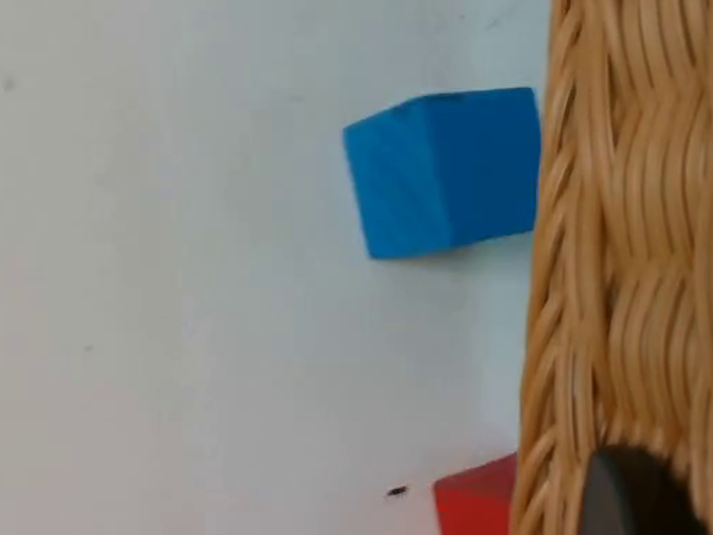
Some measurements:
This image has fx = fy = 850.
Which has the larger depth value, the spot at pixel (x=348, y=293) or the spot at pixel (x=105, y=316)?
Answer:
spot at pixel (x=348, y=293)
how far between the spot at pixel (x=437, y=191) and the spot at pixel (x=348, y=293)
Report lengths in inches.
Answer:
2.3
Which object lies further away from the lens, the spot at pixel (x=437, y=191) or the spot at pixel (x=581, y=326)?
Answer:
spot at pixel (x=437, y=191)
